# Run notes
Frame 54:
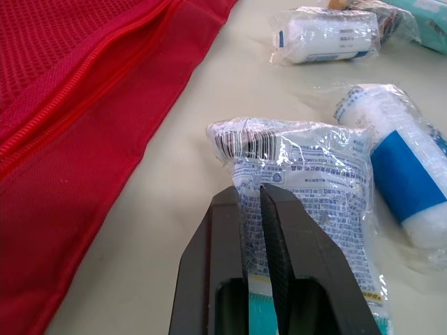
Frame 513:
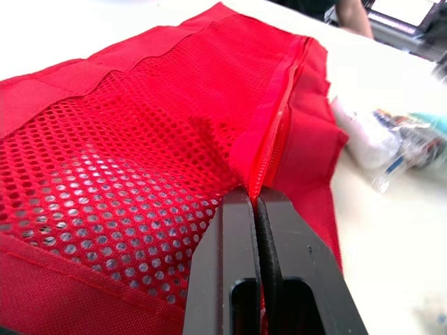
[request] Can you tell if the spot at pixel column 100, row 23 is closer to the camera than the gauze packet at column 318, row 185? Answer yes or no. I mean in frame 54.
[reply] no
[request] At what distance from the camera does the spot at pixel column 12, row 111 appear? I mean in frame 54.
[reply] 9.6 centimetres
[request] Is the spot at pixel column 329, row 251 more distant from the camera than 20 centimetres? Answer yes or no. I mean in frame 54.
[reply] no
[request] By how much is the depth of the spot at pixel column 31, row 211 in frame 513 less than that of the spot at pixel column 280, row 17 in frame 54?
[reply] 10.8 centimetres
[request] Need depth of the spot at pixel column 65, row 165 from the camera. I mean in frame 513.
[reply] 9.6 centimetres
